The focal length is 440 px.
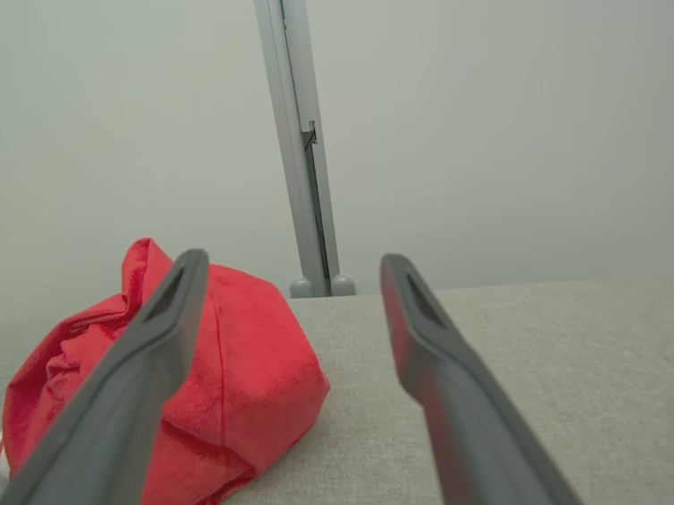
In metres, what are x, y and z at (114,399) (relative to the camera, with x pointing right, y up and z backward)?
(-0.034, -0.022, -0.064)

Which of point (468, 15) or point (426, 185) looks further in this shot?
point (426, 185)

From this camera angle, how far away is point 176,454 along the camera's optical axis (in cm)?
20.6

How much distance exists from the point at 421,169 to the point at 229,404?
0.508 m

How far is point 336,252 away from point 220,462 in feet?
1.668

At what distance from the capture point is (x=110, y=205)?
2.325ft

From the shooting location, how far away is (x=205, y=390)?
0.206 metres

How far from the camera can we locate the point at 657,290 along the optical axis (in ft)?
1.293

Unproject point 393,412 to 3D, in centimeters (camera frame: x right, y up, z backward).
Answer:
(3.5, -10.0, -28.2)

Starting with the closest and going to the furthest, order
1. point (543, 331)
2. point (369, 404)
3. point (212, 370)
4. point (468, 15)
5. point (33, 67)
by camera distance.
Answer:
1. point (212, 370)
2. point (369, 404)
3. point (543, 331)
4. point (468, 15)
5. point (33, 67)

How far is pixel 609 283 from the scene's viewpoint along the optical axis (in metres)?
0.416

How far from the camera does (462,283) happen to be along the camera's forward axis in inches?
28.09

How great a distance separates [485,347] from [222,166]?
48.5 cm

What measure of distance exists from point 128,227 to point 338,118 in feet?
1.314

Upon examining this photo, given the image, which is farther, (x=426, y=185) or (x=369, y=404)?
(x=426, y=185)

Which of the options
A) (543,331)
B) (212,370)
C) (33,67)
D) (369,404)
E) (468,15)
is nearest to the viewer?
(212,370)

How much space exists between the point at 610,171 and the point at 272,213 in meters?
0.484

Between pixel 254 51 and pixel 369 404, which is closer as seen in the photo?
pixel 369 404

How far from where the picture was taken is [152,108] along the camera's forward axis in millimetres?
638

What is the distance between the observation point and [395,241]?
2.281 ft

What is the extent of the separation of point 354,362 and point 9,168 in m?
0.716

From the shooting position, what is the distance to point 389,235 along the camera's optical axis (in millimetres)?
692

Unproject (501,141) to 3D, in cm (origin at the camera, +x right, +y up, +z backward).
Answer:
(22.5, 15.4, -61.9)
